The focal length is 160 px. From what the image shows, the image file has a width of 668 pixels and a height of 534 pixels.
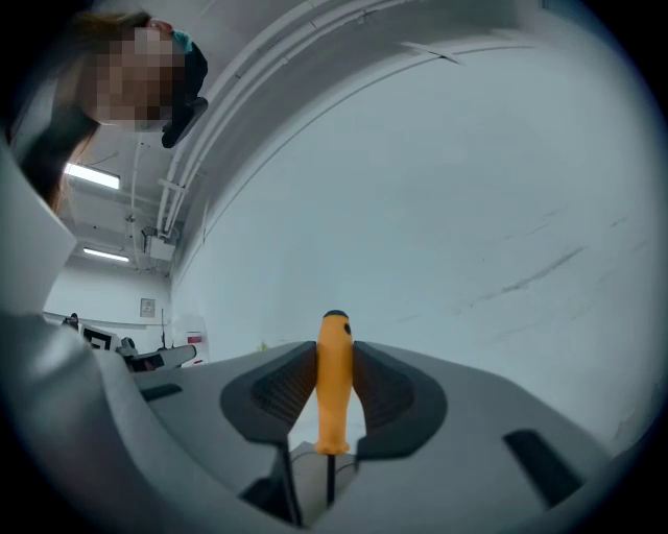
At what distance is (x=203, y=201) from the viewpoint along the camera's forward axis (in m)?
1.76

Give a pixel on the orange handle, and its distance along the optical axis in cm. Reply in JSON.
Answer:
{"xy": [334, 380], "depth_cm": 9.7}

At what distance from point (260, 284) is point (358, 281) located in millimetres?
456

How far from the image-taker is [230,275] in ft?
2.73

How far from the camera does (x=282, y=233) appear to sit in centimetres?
61.7

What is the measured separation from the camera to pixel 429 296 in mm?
321

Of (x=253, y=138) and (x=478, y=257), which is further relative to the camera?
(x=253, y=138)

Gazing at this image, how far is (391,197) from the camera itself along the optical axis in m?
0.40

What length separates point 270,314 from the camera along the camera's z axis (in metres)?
0.59

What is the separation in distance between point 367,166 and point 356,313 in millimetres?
450

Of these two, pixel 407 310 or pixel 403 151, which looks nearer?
pixel 407 310

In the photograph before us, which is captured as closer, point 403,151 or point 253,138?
point 403,151

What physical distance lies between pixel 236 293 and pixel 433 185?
3.162ft

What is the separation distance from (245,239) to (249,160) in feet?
2.77

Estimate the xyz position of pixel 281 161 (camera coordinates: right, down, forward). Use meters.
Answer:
(-0.291, -0.562, 0.733)

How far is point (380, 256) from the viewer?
0.40 metres

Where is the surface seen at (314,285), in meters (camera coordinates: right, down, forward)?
(-0.066, 0.063, 0.493)

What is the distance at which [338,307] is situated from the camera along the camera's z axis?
43.8 cm
